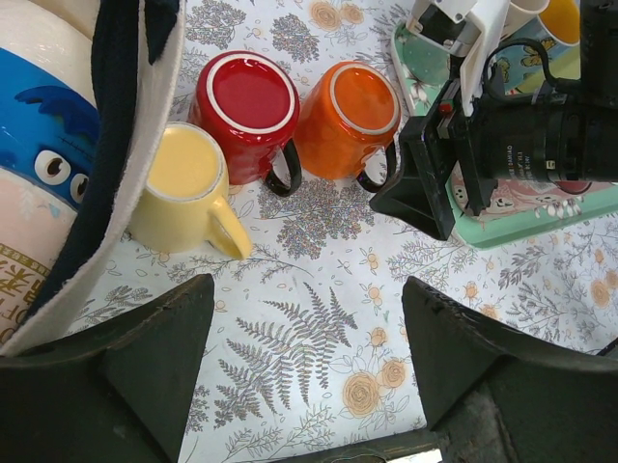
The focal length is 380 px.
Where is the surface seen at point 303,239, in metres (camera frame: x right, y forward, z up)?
(-0.007, 0.373, -0.005)

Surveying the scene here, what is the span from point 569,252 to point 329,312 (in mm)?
383

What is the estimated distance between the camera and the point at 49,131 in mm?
217

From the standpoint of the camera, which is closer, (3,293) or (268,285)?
(3,293)

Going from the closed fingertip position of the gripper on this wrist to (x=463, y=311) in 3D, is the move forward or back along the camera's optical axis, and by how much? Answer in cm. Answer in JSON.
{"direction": "back", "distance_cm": 4.5}

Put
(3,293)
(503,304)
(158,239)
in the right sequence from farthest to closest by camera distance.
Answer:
(503,304), (158,239), (3,293)

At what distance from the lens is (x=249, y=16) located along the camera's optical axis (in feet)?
1.340

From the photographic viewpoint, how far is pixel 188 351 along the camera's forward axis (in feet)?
0.394

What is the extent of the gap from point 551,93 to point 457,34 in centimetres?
7.3

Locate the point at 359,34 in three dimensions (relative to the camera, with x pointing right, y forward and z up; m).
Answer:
(0.061, 0.465, 0.250)

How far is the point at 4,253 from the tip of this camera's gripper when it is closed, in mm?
143

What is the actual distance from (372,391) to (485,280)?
200 millimetres

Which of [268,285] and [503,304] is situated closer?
[268,285]

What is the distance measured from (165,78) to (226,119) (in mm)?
178

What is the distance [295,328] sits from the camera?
35.0cm

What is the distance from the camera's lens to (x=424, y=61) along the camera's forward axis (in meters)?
0.455

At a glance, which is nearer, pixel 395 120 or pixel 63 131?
pixel 63 131

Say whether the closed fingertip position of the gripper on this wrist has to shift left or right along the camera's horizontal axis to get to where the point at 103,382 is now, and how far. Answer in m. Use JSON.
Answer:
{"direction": "left", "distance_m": 0.038}

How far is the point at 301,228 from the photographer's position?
1.230 feet

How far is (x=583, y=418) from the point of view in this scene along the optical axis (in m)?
0.054

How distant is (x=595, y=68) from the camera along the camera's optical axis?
7.34 inches

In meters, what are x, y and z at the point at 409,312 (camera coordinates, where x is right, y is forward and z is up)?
(0.036, 0.138, -0.028)

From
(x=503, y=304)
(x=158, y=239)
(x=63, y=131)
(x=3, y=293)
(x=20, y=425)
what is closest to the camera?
(x=20, y=425)

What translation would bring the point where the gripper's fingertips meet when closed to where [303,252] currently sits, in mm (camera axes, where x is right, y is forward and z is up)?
(-5, 221, 2)

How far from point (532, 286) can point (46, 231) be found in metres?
0.516

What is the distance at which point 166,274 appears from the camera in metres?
0.317

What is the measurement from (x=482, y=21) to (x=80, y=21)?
0.234m
